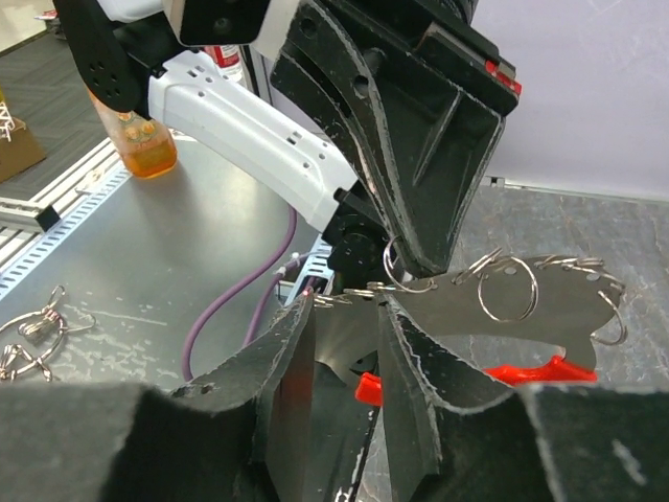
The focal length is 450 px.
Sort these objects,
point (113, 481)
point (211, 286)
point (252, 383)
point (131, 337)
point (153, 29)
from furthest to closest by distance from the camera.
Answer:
point (211, 286) > point (131, 337) > point (153, 29) > point (252, 383) > point (113, 481)

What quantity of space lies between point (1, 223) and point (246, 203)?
0.34 metres

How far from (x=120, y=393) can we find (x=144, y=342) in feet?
1.60

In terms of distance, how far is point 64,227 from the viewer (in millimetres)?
631

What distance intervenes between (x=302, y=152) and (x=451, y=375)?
0.33 metres

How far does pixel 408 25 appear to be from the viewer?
0.19 metres

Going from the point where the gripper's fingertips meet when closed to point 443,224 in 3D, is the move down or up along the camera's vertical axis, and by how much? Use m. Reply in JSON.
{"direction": "up", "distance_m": 0.028}

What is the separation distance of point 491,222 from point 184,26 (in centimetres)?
45.0

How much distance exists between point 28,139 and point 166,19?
2.41 metres

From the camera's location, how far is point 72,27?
36.2 centimetres

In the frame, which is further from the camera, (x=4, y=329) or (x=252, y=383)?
(x=4, y=329)

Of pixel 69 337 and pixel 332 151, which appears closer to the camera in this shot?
pixel 332 151

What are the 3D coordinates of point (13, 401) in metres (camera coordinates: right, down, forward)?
(-0.024, 0.011, 0.034)

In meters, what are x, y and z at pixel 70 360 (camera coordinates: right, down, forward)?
(-0.271, 0.113, 0.472)

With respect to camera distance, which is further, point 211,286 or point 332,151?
point 211,286

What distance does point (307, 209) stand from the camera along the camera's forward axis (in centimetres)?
40.1

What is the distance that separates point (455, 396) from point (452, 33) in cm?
16.8

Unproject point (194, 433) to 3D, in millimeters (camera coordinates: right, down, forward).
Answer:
(-14, 18, 44)

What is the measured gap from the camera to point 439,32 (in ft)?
0.61

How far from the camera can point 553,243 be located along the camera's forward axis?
52.7 cm

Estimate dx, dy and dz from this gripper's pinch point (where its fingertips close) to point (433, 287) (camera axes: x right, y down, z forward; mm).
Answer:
(34, -3, 22)

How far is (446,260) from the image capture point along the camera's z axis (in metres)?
0.17

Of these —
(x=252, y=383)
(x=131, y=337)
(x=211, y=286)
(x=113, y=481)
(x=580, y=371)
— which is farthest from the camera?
(x=211, y=286)

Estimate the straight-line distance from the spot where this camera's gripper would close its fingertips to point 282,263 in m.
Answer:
0.40

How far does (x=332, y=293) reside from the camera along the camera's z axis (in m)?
0.49

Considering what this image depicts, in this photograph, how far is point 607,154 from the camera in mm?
617

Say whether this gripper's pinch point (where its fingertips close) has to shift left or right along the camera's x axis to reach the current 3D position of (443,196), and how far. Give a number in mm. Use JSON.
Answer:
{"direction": "right", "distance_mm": 41}
